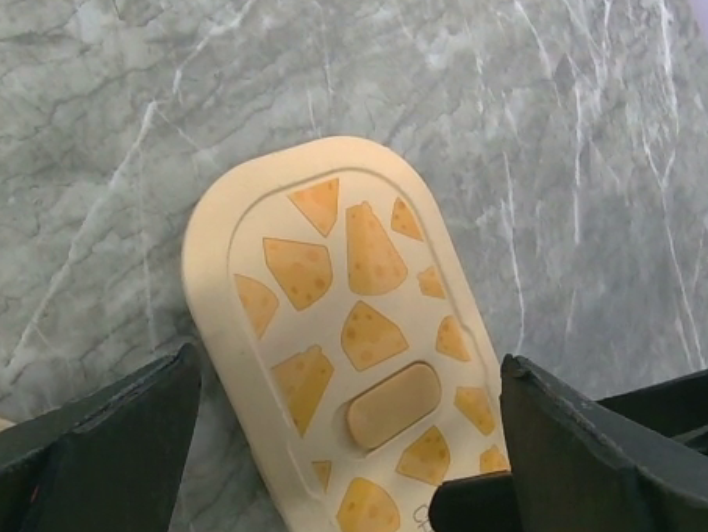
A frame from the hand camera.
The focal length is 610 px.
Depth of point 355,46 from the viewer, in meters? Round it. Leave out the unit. 0.24
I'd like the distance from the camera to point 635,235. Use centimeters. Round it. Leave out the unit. 31
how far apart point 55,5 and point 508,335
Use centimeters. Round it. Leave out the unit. 20
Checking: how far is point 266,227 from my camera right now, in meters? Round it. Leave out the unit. 0.20
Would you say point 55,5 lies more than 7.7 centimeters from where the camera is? Yes
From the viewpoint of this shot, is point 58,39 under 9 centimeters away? No
